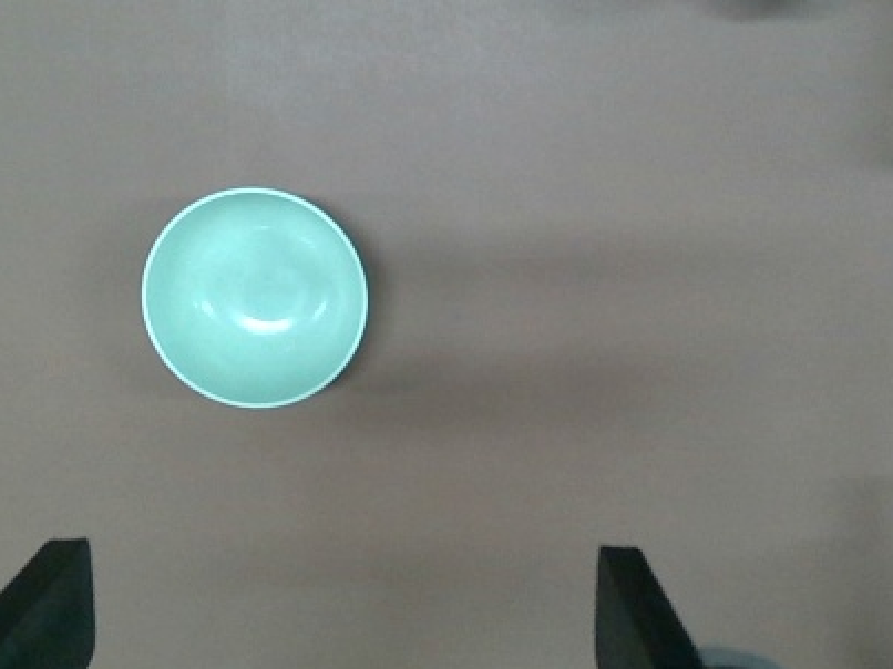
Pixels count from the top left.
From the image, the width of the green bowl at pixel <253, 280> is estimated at 14 centimeters.
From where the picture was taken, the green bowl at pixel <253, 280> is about 56 centimeters away.
